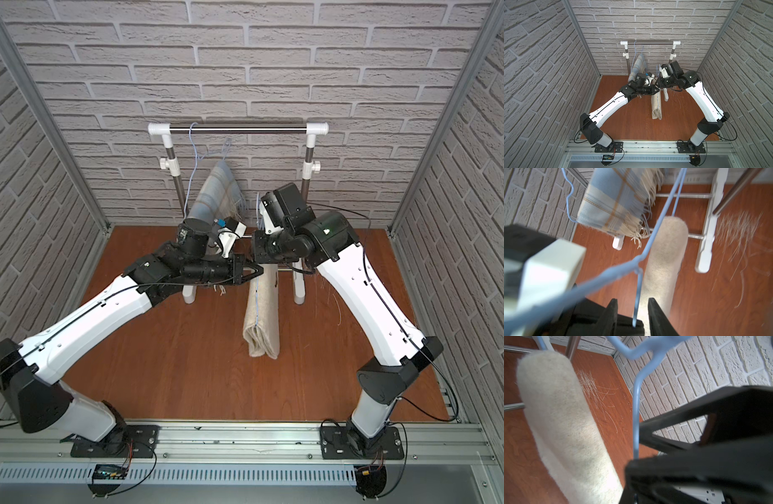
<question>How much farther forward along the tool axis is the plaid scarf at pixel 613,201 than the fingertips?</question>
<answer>About 24 centimetres.</answer>
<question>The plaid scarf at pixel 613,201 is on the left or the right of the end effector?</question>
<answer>Left.</answer>
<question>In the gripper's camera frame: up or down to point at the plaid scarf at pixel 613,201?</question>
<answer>Up.</answer>
